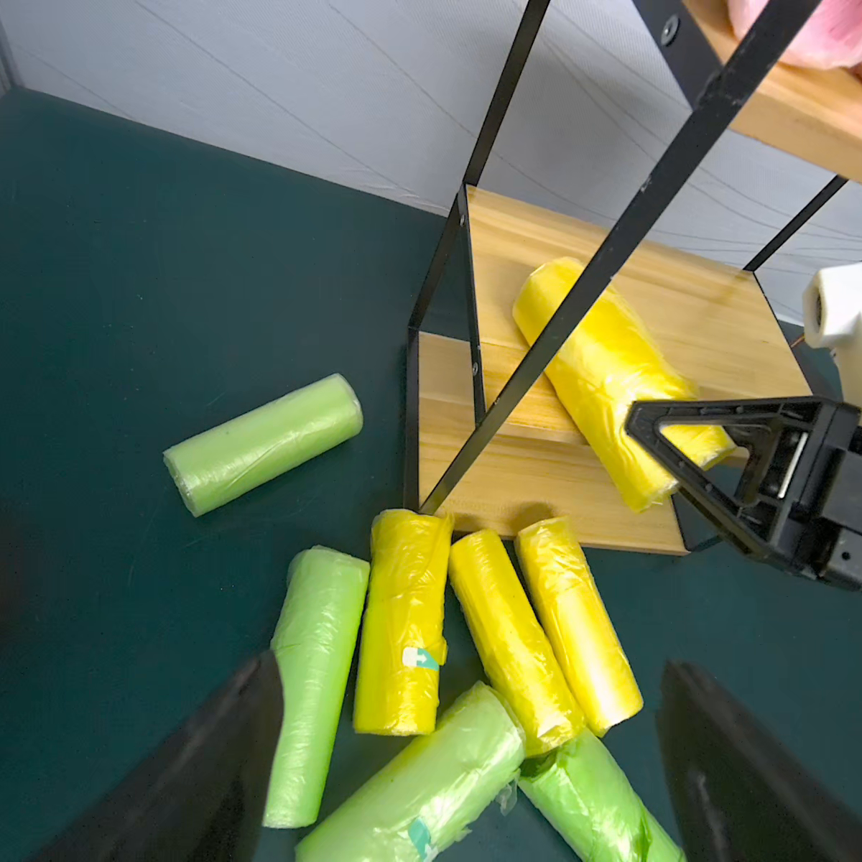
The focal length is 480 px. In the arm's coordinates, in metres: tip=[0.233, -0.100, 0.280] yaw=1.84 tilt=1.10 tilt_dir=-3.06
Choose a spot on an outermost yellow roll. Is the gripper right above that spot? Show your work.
Outermost yellow roll: pixel (573, 615)
Spot straight below the gripper: (331, 745)
Error right in the image ~ 0.161 m
Error up in the image ~ 0.078 m
Image right, in the arm's axes = (cos(yaw), sin(yaw)) = (cos(1.84), sin(1.84)) = (-0.266, 0.964)
Image up, in the arm's axes = (-sin(yaw), cos(yaw)) = (-0.964, -0.266)
Move = error right * image right + error up * image up = 0.161 * (-0.266, 0.964) + 0.078 * (-0.964, -0.266) = (-0.118, 0.134) m
Target = tip + move = (0.233, -0.100) + (-0.118, 0.134) = (0.115, 0.034) m
Distance to move = sqrt((-0.118)**2 + 0.134**2) = 0.179 m
Lined up (within 0.02 m)? 0.179 >= 0.02, so no
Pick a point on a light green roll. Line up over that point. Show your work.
Light green roll: pixel (223, 462)
Spot straight below the gripper: (331, 745)
Error right in the image ~ -0.098 m
Error up in the image ~ 0.154 m
Image right, in the arm's axes = (cos(yaw), sin(yaw)) = (cos(1.84), sin(1.84)) = (-0.266, 0.964)
Image up, in the arm's axes = (-sin(yaw), cos(yaw)) = (-0.964, -0.266)
Move = error right * image right + error up * image up = -0.098 * (-0.266, 0.964) + 0.154 * (-0.964, -0.266) = (-0.122, -0.135) m
Target = tip + move = (0.233, -0.100) + (-0.122, -0.135) = (0.111, -0.235) m
Distance to move = sqrt((-0.122)**2 + (-0.135)**2) = 0.182 m
Already lined up (within 0.02 m)? 0.182 >= 0.02, so no
